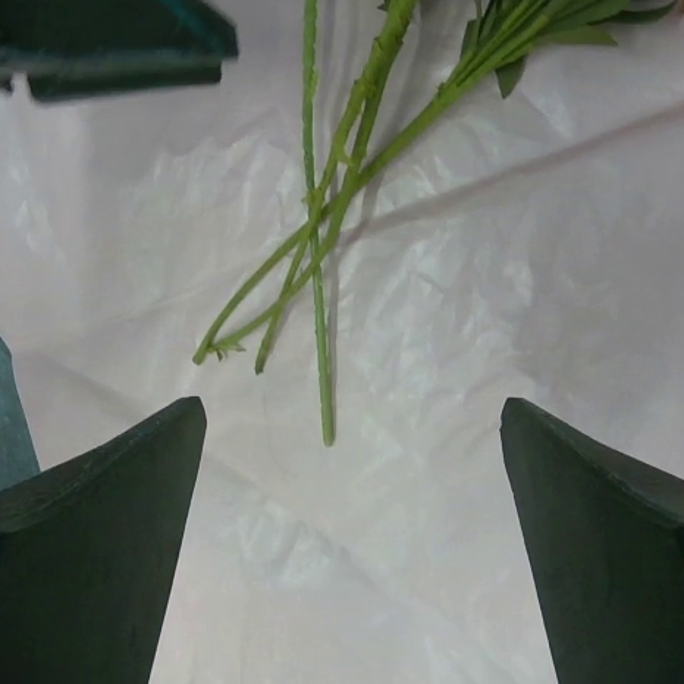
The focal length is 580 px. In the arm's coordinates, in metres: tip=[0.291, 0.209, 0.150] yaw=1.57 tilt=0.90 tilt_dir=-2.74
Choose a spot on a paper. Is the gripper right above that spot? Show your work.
Paper: at (601, 244)
Spot straight below the gripper: (479, 360)
Gap right in the image ~ 0.052 m
Gap up in the image ~ 0.051 m
Image right, in the arm's axes = (cos(yaw), sin(yaw)) = (cos(1.57), sin(1.57)) = (0.001, 1.000)
Image up, in the arm's axes = (-sin(yaw), cos(yaw)) = (-1.000, 0.001)
Move = gap right * image right + gap up * image up = 0.052 * (0.001, 1.000) + 0.051 * (-1.000, 0.001) = (-0.051, 0.052) m
New position = tip + move = (0.291, 0.209) + (-0.051, 0.052) = (0.240, 0.261) m
Distance to move = sqrt((-0.051)**2 + 0.052**2) = 0.073 m
Lined up (within 0.02 m)? 0.073 >= 0.02, so no
